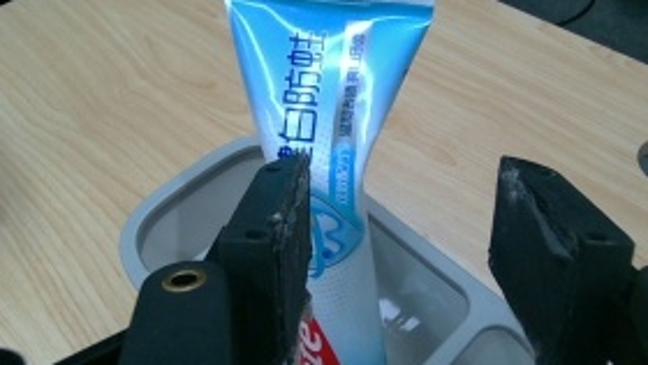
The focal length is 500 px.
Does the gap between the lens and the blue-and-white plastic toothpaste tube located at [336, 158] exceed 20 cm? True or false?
false
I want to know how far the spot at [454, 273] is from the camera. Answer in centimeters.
approximately 15.7 cm
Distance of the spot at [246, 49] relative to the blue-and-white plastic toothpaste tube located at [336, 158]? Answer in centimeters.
approximately 4.0 cm
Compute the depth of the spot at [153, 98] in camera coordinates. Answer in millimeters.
approximately 392 mm
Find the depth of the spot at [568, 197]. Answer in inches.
approximately 3.2 in
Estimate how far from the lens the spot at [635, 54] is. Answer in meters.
approximately 1.291 m
